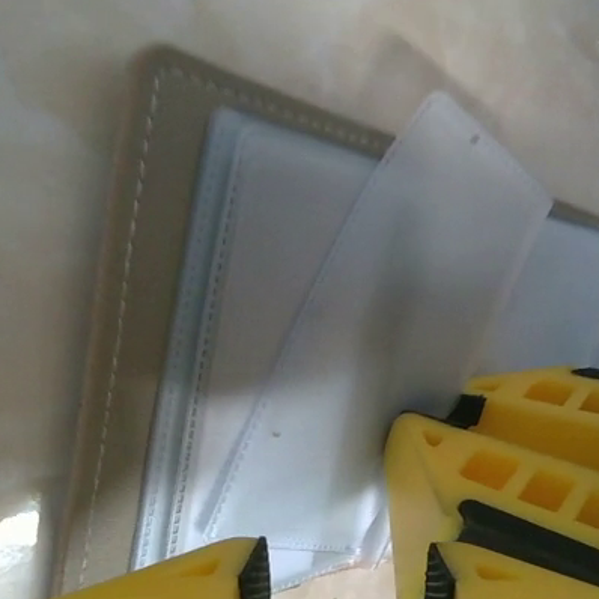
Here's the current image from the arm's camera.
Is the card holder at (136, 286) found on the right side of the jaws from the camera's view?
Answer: No
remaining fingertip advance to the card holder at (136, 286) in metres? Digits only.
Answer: 0.022
